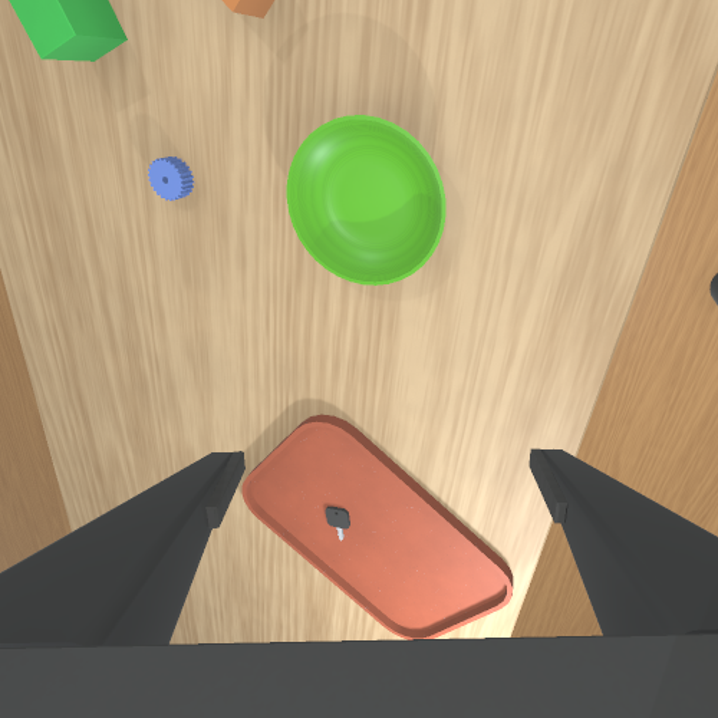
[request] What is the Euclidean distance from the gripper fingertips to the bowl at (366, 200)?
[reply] roughly 11.7 inches
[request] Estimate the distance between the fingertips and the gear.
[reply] roughly 15.2 inches
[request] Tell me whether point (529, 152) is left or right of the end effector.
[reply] right
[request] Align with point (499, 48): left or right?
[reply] right
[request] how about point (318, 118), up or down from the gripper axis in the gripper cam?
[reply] up
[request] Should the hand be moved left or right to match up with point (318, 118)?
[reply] left
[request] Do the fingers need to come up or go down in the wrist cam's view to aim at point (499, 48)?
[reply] up
